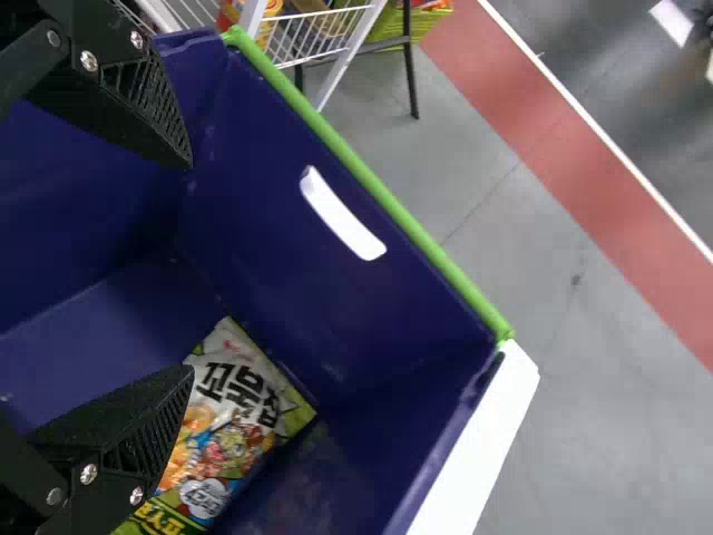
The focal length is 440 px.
depth reading for the surface at column 210, row 243 - 57.1 cm
depth to the surface at column 358, row 175 - 39.3 cm
depth of the surface at column 221, row 172 - 49.0 cm
the surface at column 358, row 175 → the surface at column 321, row 138 length - 4.7 cm
